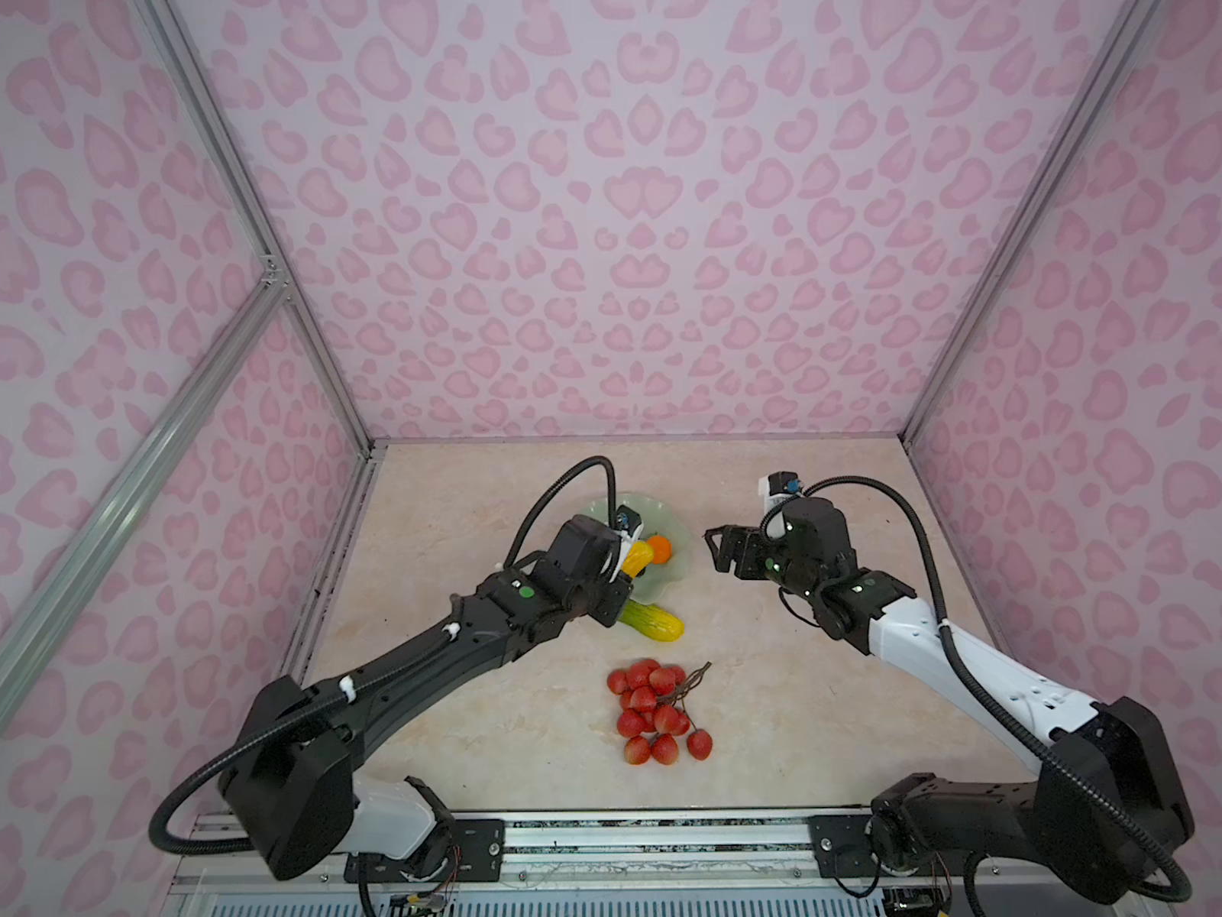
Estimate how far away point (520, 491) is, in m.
1.147
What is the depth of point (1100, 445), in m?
0.807
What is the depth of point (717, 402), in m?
1.202
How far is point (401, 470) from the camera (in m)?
1.190
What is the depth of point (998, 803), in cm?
52.1
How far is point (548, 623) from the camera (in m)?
0.581
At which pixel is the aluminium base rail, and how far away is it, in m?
(739, 851), 0.758 m
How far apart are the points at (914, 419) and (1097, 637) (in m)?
0.538
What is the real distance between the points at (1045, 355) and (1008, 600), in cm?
41.3
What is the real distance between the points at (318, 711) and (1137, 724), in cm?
61.0
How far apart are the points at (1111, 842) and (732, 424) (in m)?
0.940
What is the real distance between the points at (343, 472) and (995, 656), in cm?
116.1
